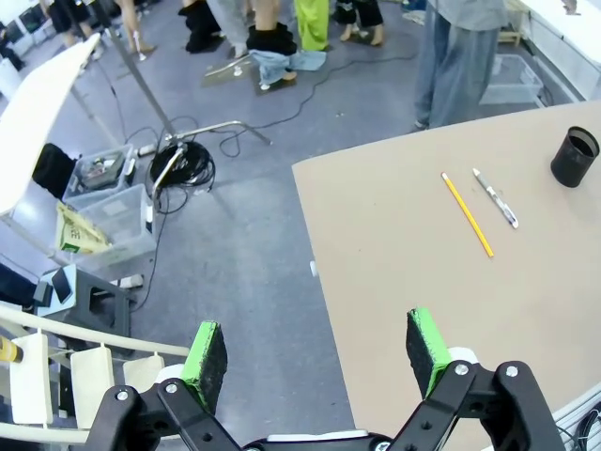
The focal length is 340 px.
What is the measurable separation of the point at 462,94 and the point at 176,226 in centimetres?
159.6

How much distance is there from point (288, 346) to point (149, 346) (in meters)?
0.583

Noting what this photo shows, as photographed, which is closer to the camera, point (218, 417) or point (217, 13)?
point (218, 417)

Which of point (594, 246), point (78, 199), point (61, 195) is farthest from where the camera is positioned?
point (61, 195)

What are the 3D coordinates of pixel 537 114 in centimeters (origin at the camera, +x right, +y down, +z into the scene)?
(56.8, -27.7, 64.1)

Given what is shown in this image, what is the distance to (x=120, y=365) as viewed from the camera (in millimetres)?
1448

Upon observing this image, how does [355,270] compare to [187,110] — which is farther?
[187,110]

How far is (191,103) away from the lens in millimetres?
2313

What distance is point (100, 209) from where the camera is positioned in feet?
5.852

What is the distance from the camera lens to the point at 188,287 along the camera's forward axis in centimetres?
159.9

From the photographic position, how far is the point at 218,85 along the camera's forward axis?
2.352 meters

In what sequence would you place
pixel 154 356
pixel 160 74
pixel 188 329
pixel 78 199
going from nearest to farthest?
pixel 154 356, pixel 188 329, pixel 78 199, pixel 160 74

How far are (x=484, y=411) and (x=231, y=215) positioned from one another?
1.730 metres

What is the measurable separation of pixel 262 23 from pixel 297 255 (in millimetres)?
1397

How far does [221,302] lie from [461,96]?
1447mm

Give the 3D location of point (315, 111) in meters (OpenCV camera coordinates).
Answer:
(0.099, -0.734, 2.020)

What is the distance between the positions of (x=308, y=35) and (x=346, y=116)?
81.1cm

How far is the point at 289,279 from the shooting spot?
60.32 inches

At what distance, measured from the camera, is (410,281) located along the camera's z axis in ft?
1.712

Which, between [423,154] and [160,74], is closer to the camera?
[423,154]

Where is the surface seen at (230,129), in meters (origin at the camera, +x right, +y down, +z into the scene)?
(-0.445, -0.644, 2.084)

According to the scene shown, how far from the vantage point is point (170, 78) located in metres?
2.582

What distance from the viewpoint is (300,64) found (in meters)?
2.262
